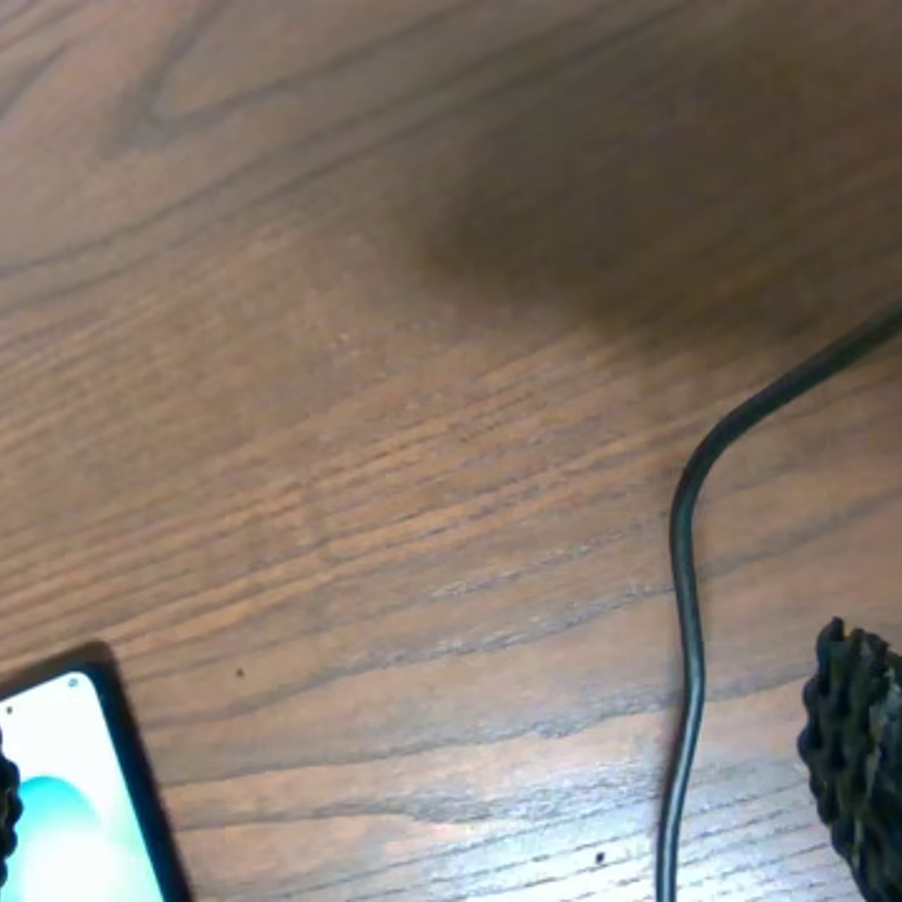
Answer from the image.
According to the camera on the gripper, do we move up or down to point at the phone at (93, 853)?
a. up b. down
Answer: b. down
Do we move right or left to line up with the phone at (93, 853)?
a. right b. left
Answer: b. left
How far forward, along the gripper's axis, is the phone at (93, 853) from the tips of the jaws?
a. 10.4 cm b. 4.9 cm c. 21.8 cm
Answer: a. 10.4 cm
